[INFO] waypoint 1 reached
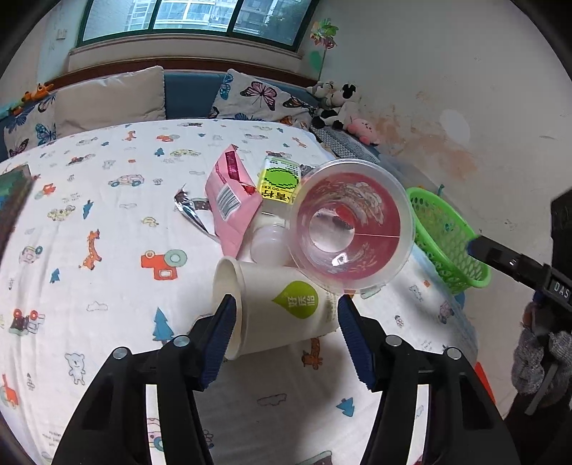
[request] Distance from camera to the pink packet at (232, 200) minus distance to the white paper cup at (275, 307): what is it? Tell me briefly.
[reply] My estimate is 6.4 cm.
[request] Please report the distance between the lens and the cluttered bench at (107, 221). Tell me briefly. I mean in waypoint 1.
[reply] Looks like 18.3 cm.
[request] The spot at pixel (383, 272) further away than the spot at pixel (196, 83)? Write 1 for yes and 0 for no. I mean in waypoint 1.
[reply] 0
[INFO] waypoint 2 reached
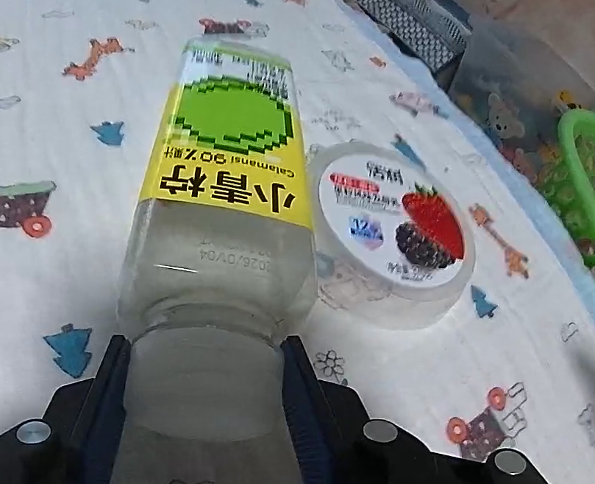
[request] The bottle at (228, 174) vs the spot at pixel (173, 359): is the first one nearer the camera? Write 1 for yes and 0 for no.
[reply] 0
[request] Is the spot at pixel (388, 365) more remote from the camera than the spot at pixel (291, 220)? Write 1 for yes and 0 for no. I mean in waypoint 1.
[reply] 0
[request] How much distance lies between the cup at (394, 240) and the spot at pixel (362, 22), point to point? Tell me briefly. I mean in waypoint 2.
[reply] It comes to 27.9 cm.
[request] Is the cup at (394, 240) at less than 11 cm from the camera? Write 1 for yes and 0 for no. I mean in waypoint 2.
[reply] 0
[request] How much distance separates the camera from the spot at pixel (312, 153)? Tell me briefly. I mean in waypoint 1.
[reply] 45.4 cm.
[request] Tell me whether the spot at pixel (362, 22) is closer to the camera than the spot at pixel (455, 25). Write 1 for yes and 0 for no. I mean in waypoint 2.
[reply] 1
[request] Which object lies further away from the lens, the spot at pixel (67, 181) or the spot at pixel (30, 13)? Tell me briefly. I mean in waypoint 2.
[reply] The spot at pixel (30, 13) is further.
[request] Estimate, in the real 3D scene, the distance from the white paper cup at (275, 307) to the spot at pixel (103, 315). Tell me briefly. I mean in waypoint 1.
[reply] ~14.4 cm
